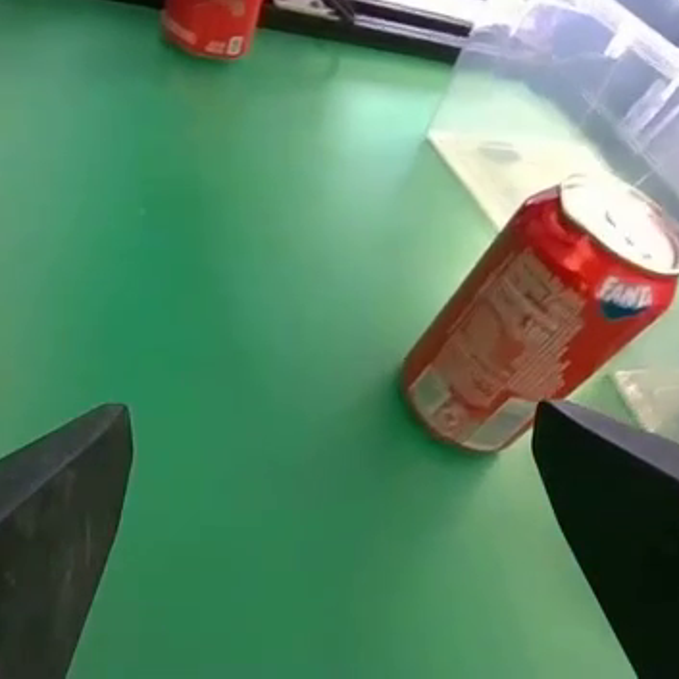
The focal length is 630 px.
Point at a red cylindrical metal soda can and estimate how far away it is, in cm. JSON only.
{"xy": [208, 18], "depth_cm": 42.9}
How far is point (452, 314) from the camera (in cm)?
27.1
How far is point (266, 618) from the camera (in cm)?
21.7
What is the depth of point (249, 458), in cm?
25.5
